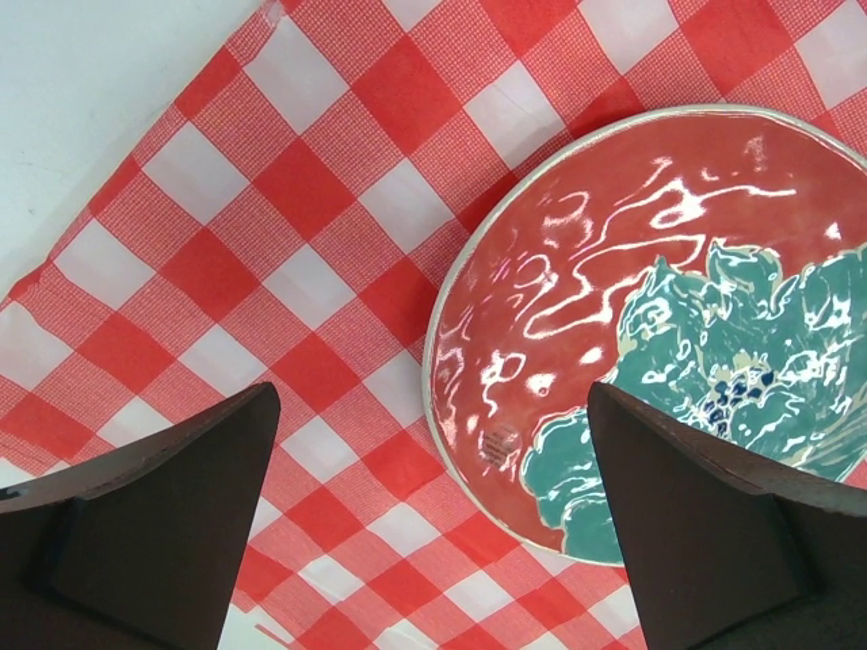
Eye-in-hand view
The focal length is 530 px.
* **required lateral move for the cloth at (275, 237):** left
* **fingertips to the teal flower:** 17.6 centimeters
* **end effector approach offset of the cloth:** 9.4 centimeters
